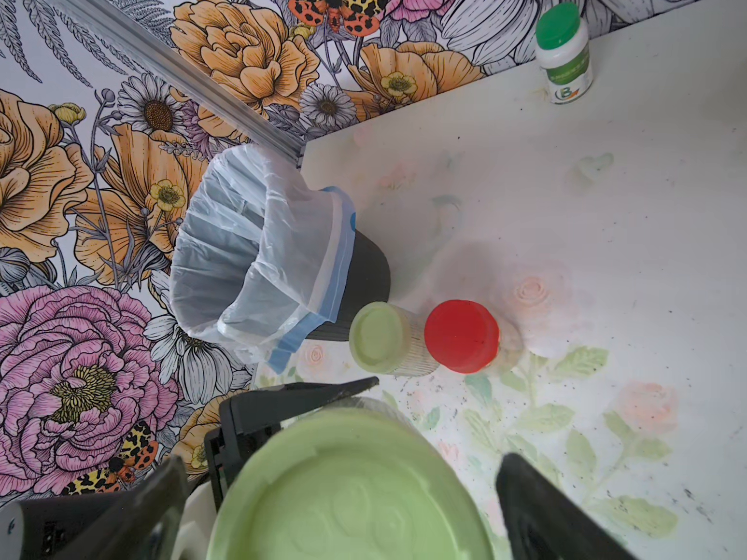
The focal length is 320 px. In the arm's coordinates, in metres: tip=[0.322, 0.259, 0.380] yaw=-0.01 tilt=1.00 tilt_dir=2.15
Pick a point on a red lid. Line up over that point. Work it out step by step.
Red lid: pixel (463, 335)
Where the gripper would land: (343, 468)
Error right in the picture ~ -0.053 m (as if seen from straight overhead; perspective puts the point's pixel right of the landing spot)
Error up in the picture ~ 0.072 m
Picture right, in the arm's axes = (cos(yaw), sin(yaw)) = (cos(-0.01), sin(-0.01)) = (1.000, -0.010)
Picture up, in the arm's axes = (-sin(yaw), cos(yaw)) = (0.010, 1.000)
Move = error right * picture right + error up * picture up = -0.053 * (1.000, -0.010) + 0.072 * (0.010, 1.000) = (-0.052, 0.073) m
Target = tip + move = (0.322, 0.259) + (-0.052, 0.073) = (0.270, 0.332) m
Distance to move = sqrt((-0.052)**2 + 0.073**2) = 0.090 m
Lined up to begin with (within 0.02 m)? 0.090 >= 0.02, so no
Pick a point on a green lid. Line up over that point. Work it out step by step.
Green lid: pixel (381, 337)
Where the gripper would land: (343, 468)
Error right in the picture ~ -0.149 m (as if seen from straight overhead; perspective puts the point's pixel right of the landing spot)
Error up in the picture ~ 0.081 m
Picture right, in the arm's axes = (cos(yaw), sin(yaw)) = (cos(-0.01), sin(-0.01)) = (1.000, -0.010)
Picture up, in the arm's axes = (-sin(yaw), cos(yaw)) = (0.010, 1.000)
Move = error right * picture right + error up * picture up = -0.149 * (1.000, -0.010) + 0.081 * (0.010, 1.000) = (-0.148, 0.082) m
Target = tip + move = (0.322, 0.259) + (-0.148, 0.082) = (0.174, 0.341) m
Distance to move = sqrt((-0.148)**2 + 0.082**2) = 0.169 m
Lined up to begin with (within 0.02 m)? 0.169 >= 0.02, so no
